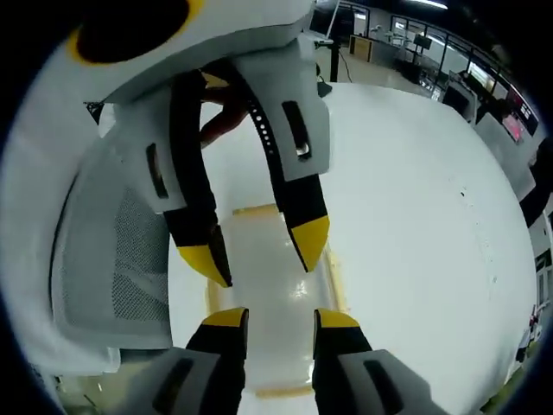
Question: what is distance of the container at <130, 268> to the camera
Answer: 19.6 cm

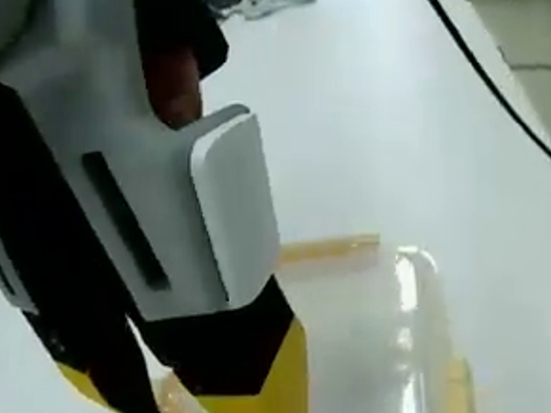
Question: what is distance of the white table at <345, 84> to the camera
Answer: 40.4 cm

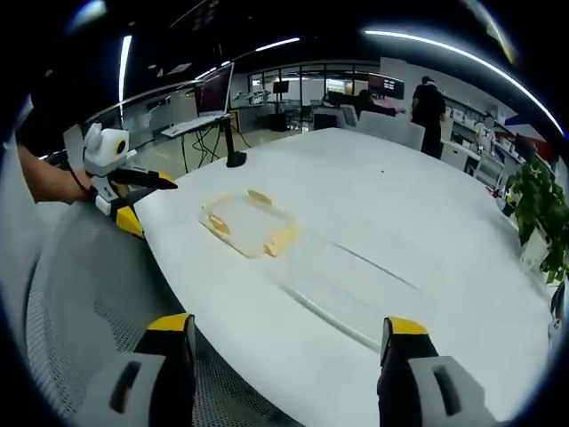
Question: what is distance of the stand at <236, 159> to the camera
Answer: 54.4 cm

